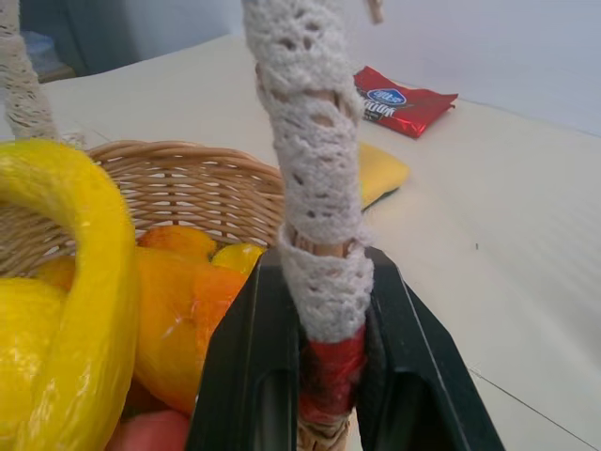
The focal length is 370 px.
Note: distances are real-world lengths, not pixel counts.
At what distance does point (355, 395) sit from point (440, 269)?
0.809 feet

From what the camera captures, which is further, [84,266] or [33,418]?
[84,266]

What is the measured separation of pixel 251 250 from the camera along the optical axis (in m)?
0.217

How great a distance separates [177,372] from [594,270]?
1.054 ft

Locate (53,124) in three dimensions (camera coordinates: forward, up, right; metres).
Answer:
(0.185, 0.050, -0.121)

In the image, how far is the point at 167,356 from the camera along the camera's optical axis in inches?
5.29

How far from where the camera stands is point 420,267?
0.295 meters

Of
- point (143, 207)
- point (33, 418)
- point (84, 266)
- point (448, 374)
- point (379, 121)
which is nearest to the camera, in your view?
point (448, 374)

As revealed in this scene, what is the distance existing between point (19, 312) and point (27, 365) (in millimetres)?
20

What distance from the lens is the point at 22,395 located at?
111mm

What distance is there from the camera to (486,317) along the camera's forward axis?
0.258 metres

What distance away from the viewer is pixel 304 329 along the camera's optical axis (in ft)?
0.205

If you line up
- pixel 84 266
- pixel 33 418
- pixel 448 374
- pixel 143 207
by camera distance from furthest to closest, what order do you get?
pixel 143 207 → pixel 84 266 → pixel 33 418 → pixel 448 374

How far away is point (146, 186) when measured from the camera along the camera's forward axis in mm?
225

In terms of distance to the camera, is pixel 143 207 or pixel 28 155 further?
pixel 143 207

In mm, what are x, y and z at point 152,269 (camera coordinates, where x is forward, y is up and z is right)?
(155, -19, -60)

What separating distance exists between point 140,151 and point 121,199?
0.270 ft

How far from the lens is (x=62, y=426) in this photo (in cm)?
8.8

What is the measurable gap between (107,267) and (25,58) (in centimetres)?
11.5

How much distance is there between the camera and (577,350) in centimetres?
23.6

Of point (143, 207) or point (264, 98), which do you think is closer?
point (264, 98)

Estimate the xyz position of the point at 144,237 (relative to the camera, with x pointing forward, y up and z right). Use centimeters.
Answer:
(22.6, -0.8, -9.2)

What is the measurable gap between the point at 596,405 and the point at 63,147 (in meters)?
0.306
